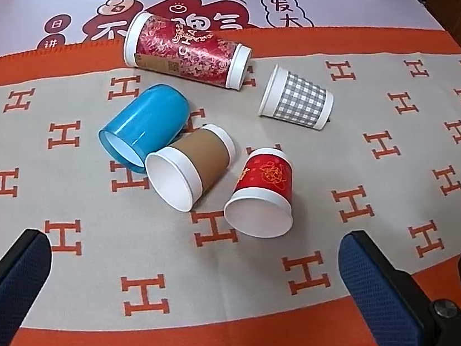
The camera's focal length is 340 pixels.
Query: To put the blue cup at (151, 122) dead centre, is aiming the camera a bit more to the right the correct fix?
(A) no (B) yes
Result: A
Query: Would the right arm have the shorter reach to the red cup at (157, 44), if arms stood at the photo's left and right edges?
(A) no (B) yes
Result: A
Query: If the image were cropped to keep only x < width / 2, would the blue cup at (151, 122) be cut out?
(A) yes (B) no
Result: B
